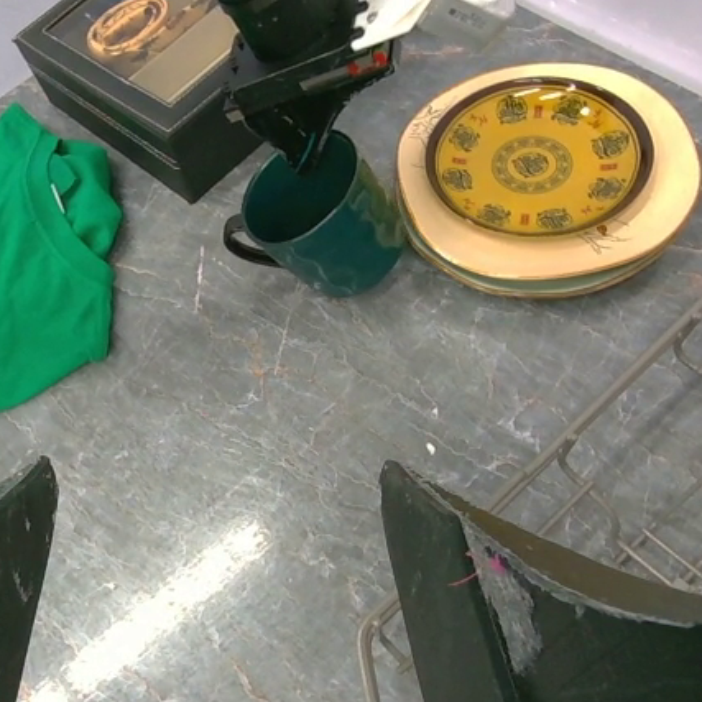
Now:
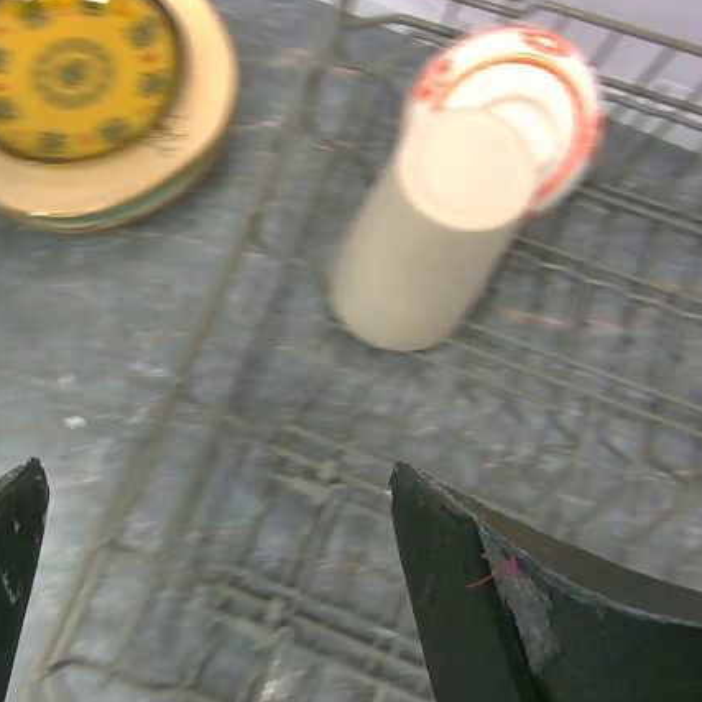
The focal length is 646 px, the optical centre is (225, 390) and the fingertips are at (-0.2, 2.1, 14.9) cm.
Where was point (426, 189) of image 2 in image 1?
out of view
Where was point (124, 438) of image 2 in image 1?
[470, 479]
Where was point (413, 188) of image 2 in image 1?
out of view
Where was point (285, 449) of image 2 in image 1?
[630, 551]
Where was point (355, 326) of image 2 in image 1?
out of view
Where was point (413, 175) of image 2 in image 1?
out of view
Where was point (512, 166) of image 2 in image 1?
out of view
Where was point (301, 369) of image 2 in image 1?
[672, 484]
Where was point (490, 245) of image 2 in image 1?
out of view
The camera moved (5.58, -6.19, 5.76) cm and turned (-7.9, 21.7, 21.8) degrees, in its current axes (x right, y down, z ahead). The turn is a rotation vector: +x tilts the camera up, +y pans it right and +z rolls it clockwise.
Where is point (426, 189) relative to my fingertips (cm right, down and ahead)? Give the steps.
Match in image 1: out of view, so can't triangulate
Depth by eye ~ 27.2 cm
Right of the camera = (x - centre x) * depth / focal length = (426 - 225) * 27.2 / 646 = 8.5 cm
Down from the camera = (y - centre y) * depth / focal length = (189 - 390) * 27.2 / 646 = -8.5 cm
From the fingertips = (right, down, depth) - fingertips = (8.5, -8.5, 27.2) - (-0.2, 2.1, 14.9) = (8.7, -10.6, 12.3) cm
Would the fingertips close on that exact spot? no
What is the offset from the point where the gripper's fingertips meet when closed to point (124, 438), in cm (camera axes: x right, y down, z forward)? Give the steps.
Match in image 1: (470, 479)
Lens distortion: small
With the camera's turn undone = (470, 479) rotated by (7.9, -21.7, -21.8) degrees = (217, 342)
Parallax in y = 342 - 438 = -96 px
Pixels from centre = 342 - 390 = -48 px
Depth = (focal length * move down - pixels from centre * move ahead) / parallax = (646 * (-6.19) - (-48) * 5.76) / (-96) = (-3998.74 - (-276.48)) / (-96) = -3722.26 / (-96) = 38.8 cm
Right of the camera = (x - centre x) * depth / focal length = (124 - 225) * 38.8 / 646 = -6.1 cm
Down from the camera = (y - centre y) * depth / focal length = (438 - 390) * 38.8 / 646 = 2.9 cm
From the fingertips = (right, down, depth) - fingertips = (-6.1, 2.9, 38.8) - (-0.2, 2.1, 14.9) = (-5.9, 0.8, 23.9) cm
Would the fingertips close on that exact spot? no
